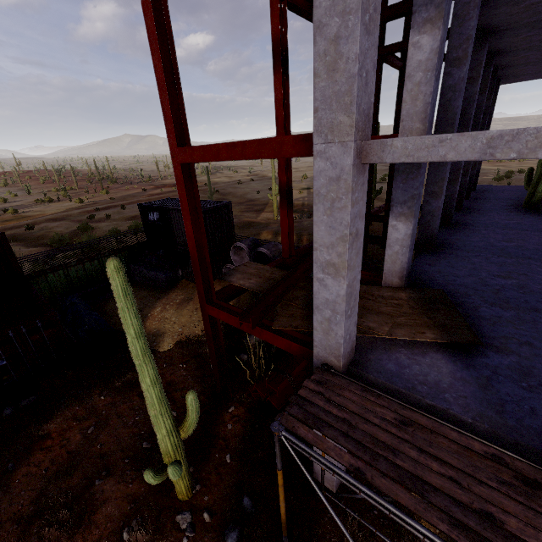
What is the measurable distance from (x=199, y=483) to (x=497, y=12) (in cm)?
1700

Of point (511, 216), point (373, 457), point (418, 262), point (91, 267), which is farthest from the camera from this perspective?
point (91, 267)

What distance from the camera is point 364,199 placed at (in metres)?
4.22

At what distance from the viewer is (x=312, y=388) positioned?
458 cm

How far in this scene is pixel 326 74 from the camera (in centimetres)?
345

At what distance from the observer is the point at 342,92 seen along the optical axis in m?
3.41

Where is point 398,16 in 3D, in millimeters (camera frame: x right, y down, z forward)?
(4350, -8686, 9250)

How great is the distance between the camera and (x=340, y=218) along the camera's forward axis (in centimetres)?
403

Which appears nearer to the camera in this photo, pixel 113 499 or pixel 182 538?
pixel 182 538

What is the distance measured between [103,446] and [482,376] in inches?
392

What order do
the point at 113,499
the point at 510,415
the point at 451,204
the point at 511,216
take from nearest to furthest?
the point at 510,415 → the point at 113,499 → the point at 451,204 → the point at 511,216

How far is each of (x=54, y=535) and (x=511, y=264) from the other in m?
14.6

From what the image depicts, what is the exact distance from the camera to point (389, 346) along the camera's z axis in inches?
227

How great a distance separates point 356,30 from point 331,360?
4904mm

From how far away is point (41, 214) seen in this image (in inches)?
2306

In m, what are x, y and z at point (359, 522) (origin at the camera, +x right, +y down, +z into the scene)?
(1.99, 5.67, 6.10)

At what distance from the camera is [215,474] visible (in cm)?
718

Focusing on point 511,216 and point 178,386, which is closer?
point 178,386

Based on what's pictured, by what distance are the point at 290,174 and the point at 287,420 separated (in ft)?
25.6

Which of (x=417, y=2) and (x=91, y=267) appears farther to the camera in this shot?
(x=91, y=267)

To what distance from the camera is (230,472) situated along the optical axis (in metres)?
7.23

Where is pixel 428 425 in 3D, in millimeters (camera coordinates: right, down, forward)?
(2227, 2191, 3842)

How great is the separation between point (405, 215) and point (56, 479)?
38.3ft
